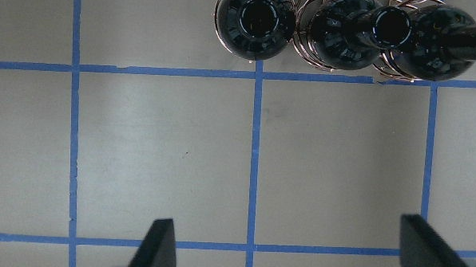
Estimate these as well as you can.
Input: Determine, in the wrist camera frame, whether the TCP must shift up or down to point straight at the bottle located at x=446, y=42.
Output: up
Input: How much left-right adjustment before the fingers are lined up with the bottle located at x=446, y=42?
Output: right: 0.143m
Input: Tool tip moves 0.1m along its heading. Still short of the bottle located at x=446, y=42 afterwards? Answer yes or no.
Output: yes
